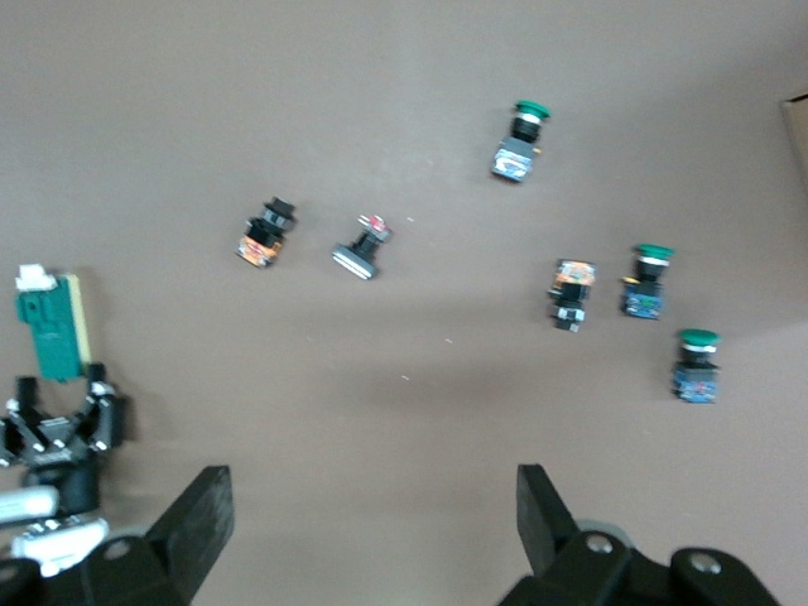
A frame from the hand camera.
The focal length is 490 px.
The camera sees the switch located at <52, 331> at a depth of 55.1 cm.
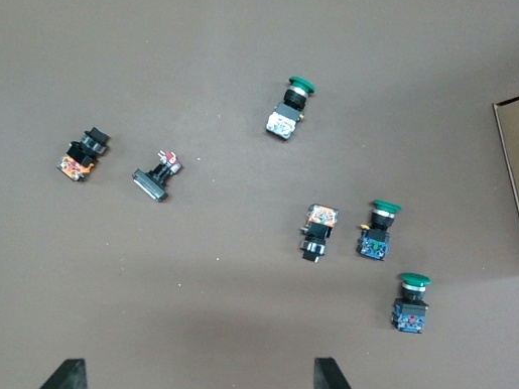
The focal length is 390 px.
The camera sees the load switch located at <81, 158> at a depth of 53.2 cm.
